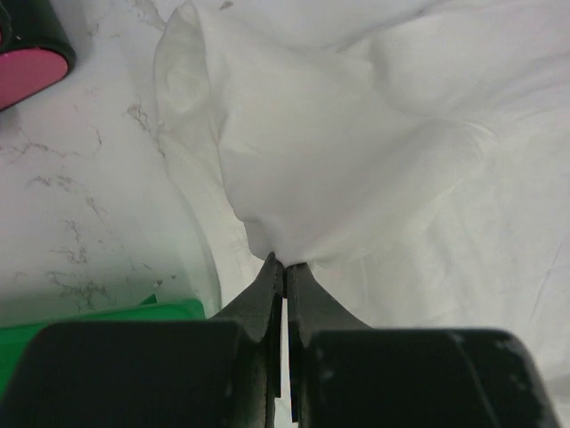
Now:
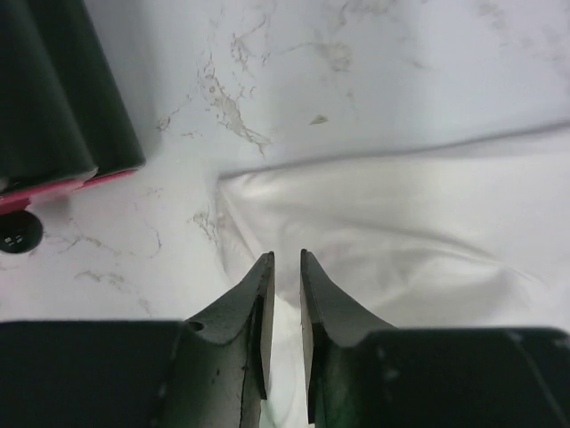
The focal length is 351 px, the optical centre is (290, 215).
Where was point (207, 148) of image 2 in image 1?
[133, 45]
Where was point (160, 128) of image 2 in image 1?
[91, 33]
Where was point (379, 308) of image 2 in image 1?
[309, 174]
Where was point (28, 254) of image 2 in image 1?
out of view
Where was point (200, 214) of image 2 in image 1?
[133, 106]
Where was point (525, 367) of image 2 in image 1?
on the gripper
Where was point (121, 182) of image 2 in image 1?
[61, 87]
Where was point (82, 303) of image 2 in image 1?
[35, 210]
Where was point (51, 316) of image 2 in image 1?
[7, 227]
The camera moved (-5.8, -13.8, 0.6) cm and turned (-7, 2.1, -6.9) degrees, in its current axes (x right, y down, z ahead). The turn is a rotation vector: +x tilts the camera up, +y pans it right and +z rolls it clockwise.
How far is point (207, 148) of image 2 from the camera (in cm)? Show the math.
In image 1: (133, 45)
Lens distortion: small
With the camera's turn undone = (133, 45) rotated by (7, -2.1, 6.9) degrees = (131, -36)
Disparity in y = -36 - 148 = -184 px
Pixels from centre = -36 - 215 = -251 px
Depth = (focal length * move down - pixels from centre * move ahead) / disparity = (351 * (-13.8) - (-251) * 0.6) / (-184) = (-4843.8 - (-150.6)) / (-184) = -4693.2 / (-184) = 25.5 cm
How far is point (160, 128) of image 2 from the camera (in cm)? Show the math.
In image 1: (91, 33)
Lens distortion: small
With the camera's turn undone = (91, 33) rotated by (7, -2.1, 6.9) degrees = (85, -57)
Disparity in y = -57 - 128 = -185 px
Pixels from centre = -57 - 215 = -272 px
Depth = (focal length * move down - pixels from centre * move ahead) / disparity = (351 * (-13.8) - (-272) * 0.6) / (-185) = (-4843.8 - (-163.2)) / (-185) = -4680.6 / (-185) = 25.3 cm
